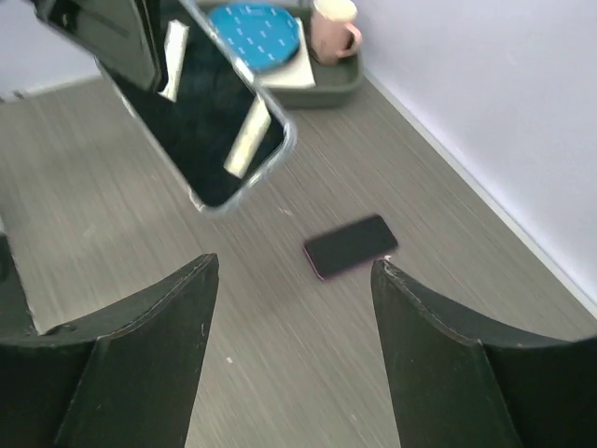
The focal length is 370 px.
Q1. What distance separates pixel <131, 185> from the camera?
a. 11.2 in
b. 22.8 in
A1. b

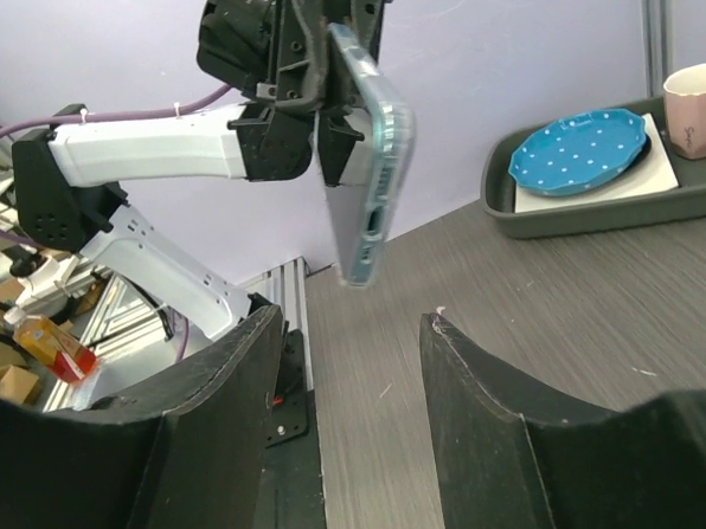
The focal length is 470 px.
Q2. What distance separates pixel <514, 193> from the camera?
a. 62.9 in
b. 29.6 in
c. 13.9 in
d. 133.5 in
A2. b

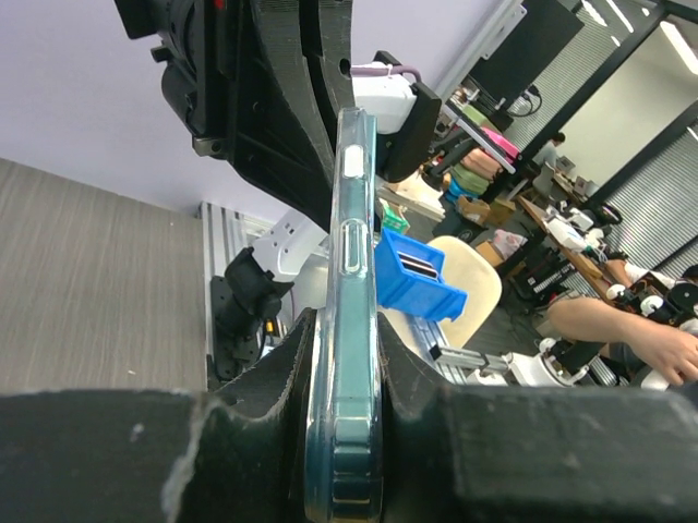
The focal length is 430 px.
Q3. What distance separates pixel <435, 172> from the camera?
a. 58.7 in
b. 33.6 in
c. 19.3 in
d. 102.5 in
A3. a

